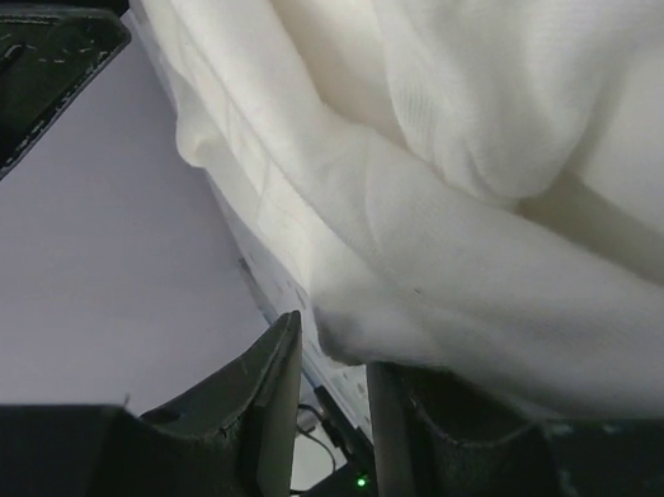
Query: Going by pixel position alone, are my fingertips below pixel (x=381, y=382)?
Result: no
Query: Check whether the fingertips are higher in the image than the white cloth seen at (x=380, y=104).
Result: no
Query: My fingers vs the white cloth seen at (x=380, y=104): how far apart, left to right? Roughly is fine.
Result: 1 cm right
